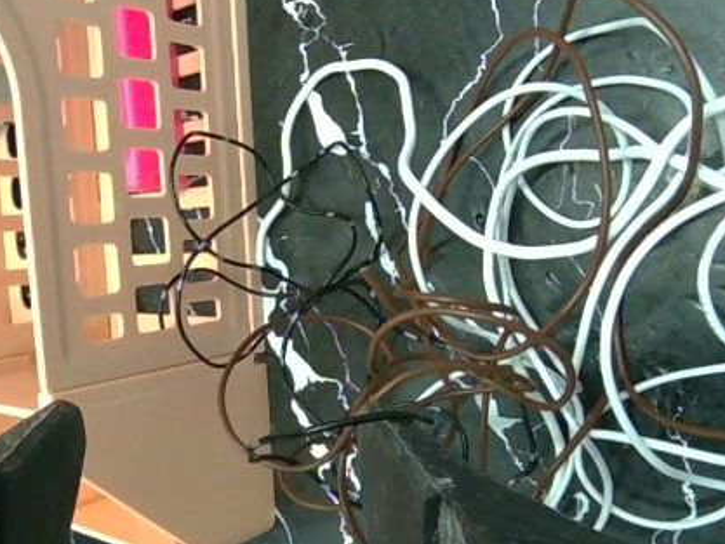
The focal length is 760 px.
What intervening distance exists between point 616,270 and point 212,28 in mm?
147

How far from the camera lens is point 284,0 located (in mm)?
250

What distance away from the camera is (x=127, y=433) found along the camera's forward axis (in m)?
0.213

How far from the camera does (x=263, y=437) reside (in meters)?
0.261

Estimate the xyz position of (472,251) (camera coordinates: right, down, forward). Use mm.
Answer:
(30, -5, 219)

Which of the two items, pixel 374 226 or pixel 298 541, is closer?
pixel 374 226

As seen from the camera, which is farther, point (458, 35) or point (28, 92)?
point (458, 35)

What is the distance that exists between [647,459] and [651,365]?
0.026 metres

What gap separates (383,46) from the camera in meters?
0.231

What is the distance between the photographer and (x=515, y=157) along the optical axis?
0.682ft

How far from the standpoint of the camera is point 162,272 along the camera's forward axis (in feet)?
0.752

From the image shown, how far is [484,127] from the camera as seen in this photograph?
21.5 centimetres

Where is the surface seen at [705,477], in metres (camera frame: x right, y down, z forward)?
(0.081, 0.049, 0.189)

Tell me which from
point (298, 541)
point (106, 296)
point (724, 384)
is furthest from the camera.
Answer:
point (298, 541)

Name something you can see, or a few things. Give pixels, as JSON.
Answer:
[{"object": "cables", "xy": [630, 238]}]

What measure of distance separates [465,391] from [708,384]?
0.062 meters

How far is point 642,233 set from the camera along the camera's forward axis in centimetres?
19.4

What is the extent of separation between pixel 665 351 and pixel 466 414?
0.057 m
